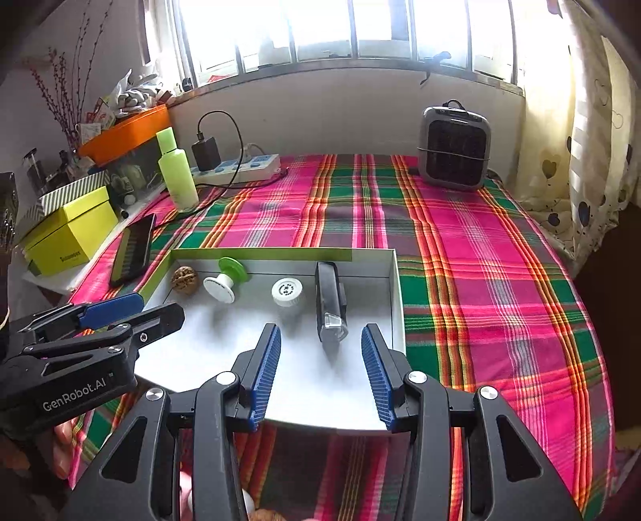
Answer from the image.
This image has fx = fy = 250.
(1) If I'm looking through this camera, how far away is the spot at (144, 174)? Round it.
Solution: 48 centimeters
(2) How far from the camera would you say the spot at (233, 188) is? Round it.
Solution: 42 centimeters
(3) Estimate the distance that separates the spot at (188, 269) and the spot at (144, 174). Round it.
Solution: 47 centimeters
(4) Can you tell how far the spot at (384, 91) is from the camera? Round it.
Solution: 43 centimeters
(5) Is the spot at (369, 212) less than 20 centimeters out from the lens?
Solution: no
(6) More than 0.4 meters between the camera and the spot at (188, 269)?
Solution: no
